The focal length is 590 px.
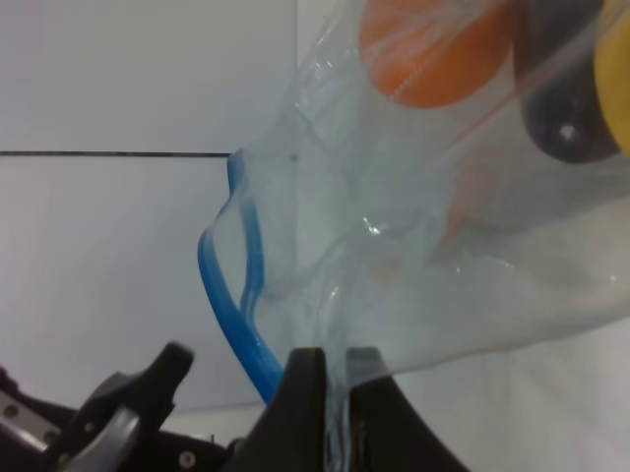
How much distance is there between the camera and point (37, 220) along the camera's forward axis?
0.530 m

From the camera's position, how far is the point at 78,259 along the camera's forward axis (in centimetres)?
53.3

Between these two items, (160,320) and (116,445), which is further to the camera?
(160,320)

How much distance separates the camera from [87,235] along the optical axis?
533 mm

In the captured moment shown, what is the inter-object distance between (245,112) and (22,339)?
28.4 cm

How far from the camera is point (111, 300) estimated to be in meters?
0.537

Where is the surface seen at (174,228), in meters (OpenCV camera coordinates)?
(-0.126, -0.010, 0.543)

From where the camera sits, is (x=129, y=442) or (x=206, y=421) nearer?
(x=129, y=442)

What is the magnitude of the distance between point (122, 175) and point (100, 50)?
0.362 ft

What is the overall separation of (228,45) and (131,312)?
0.848ft

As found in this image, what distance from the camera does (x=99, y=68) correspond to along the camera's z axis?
20.85 inches

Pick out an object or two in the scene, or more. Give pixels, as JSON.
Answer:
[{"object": "blue strip", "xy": [228, 296]}]

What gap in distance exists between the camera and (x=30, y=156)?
52.9cm

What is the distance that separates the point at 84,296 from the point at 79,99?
0.574 ft

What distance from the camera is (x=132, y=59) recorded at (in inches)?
20.96

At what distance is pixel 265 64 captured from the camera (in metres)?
0.553

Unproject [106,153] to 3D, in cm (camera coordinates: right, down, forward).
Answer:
(-18.5, -7.7, 53.5)
